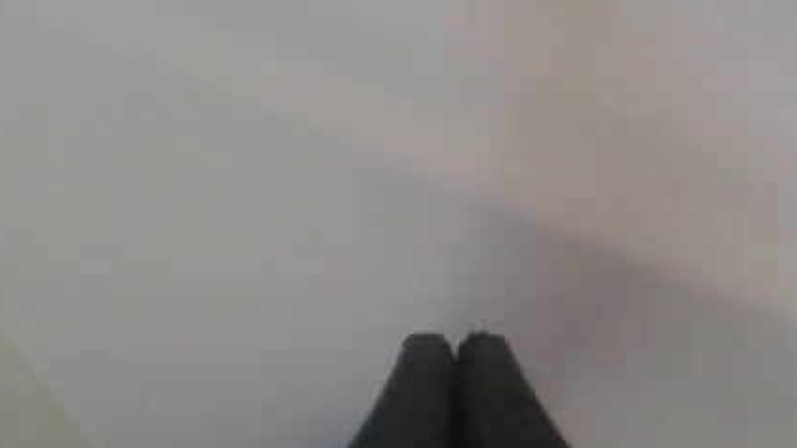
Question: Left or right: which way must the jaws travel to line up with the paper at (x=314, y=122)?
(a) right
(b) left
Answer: b

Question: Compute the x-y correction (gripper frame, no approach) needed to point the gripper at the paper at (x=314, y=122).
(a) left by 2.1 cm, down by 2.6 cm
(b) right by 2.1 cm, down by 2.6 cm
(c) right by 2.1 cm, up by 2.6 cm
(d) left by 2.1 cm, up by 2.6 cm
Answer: d

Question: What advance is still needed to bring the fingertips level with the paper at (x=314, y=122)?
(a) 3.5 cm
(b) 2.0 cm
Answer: a

